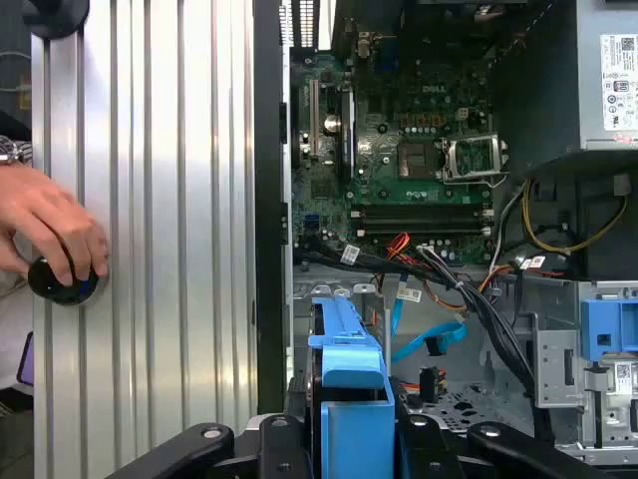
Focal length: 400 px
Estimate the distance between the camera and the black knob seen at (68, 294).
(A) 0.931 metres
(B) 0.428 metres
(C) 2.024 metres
(B) 0.428 metres

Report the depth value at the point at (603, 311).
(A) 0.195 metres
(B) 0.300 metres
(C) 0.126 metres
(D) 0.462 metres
(B) 0.300 metres

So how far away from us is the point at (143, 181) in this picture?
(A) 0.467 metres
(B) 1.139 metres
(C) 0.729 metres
(A) 0.467 metres

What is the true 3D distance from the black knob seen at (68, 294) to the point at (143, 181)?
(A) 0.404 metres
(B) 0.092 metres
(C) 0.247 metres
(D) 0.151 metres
(D) 0.151 metres

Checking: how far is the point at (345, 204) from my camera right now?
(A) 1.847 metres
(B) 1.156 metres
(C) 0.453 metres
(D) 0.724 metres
(C) 0.453 metres

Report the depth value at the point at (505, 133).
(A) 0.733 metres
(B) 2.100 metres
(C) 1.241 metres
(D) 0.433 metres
(D) 0.433 metres

